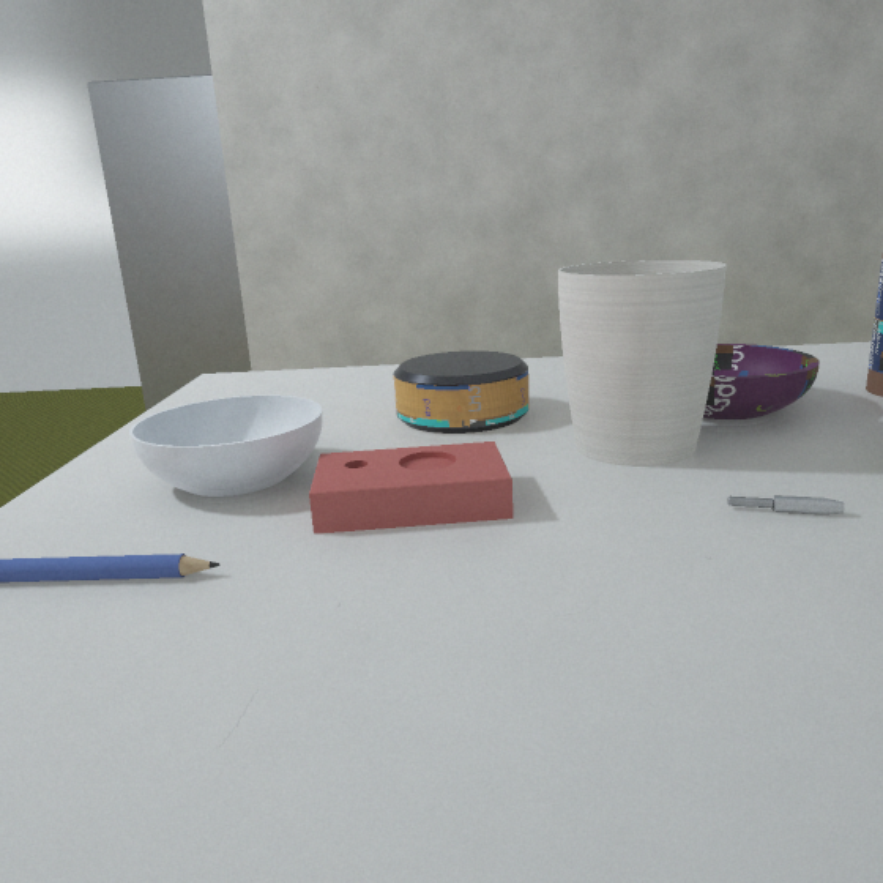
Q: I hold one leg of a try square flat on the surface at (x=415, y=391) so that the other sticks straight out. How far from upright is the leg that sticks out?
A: 90°.
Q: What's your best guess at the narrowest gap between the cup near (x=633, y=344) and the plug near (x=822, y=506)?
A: 5.5cm.
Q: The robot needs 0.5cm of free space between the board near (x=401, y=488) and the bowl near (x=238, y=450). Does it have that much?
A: Yes.
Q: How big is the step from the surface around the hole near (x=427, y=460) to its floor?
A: 0.3cm.
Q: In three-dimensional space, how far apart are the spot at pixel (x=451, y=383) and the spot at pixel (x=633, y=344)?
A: 11.8cm.
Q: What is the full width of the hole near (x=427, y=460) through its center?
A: 2.6cm.
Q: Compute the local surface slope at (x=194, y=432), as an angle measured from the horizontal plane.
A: 61°.
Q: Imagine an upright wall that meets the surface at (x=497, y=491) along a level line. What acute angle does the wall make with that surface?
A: 0°.
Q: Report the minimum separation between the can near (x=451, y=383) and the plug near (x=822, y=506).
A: 15.6cm.
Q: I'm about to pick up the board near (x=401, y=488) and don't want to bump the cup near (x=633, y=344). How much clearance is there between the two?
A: 5.0cm.
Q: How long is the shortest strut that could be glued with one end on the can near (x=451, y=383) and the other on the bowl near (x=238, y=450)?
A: 6.5cm.
